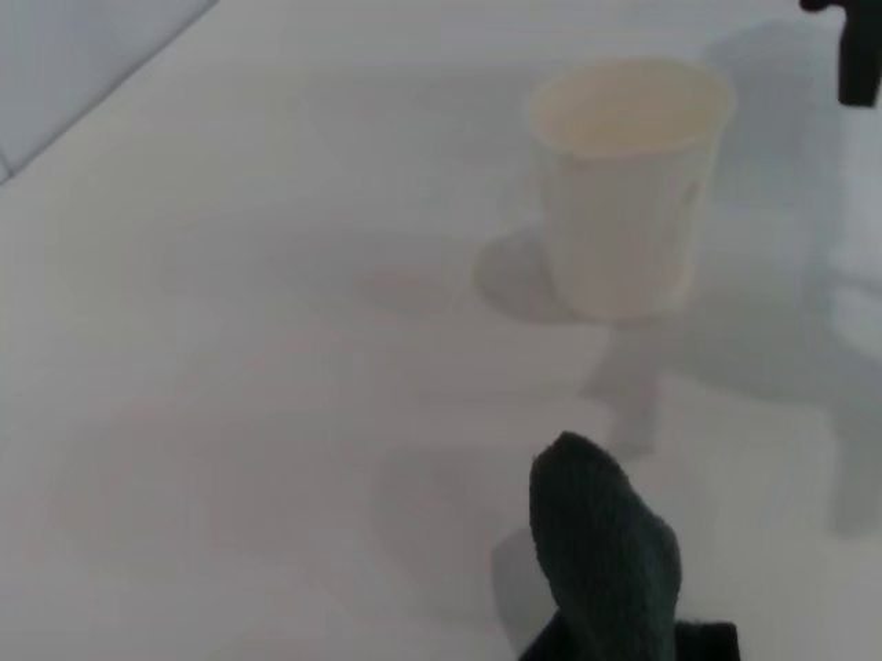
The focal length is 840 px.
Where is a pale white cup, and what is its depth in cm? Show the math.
Position in the image: (626, 131)
Edge pixels: (625, 61), (660, 312)
Span in the image = sqrt((660 - 625)**2 + (312 - 61)**2) = 253 px
Real span ~ 9.5 cm
Depth = focal length * real span / span in the image = 840 * 9.5 / 253 = 31.5 cm
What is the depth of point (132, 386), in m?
0.329
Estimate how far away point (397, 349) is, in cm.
33.0
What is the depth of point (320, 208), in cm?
41.3
